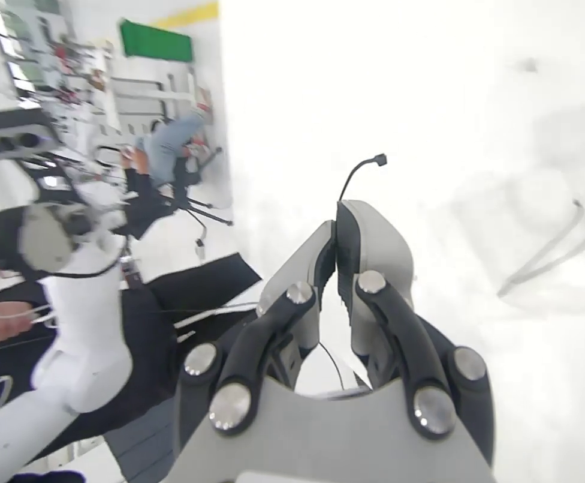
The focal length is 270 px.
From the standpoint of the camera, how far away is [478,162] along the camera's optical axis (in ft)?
0.620

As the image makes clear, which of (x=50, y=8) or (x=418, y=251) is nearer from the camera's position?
(x=418, y=251)

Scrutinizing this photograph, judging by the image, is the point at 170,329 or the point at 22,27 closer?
the point at 170,329

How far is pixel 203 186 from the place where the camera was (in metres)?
3.007

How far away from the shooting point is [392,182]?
263mm

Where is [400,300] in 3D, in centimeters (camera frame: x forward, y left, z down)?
(7.5, -3.2, 1.7)

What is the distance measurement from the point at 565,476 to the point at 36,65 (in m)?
7.142

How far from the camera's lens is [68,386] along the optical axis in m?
0.586

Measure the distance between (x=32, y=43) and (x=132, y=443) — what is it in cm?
618.4

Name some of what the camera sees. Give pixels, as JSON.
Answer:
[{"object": "zip tie", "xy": [376, 160]}]

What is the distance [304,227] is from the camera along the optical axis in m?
0.417

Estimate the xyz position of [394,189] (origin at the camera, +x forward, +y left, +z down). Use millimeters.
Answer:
(263, -108, -55)

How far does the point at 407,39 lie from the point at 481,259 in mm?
206

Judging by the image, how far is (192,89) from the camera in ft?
8.164

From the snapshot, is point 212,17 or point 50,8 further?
point 50,8

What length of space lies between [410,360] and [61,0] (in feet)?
23.744

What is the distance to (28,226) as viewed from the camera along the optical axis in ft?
0.900

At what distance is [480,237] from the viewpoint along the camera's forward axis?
0.666ft
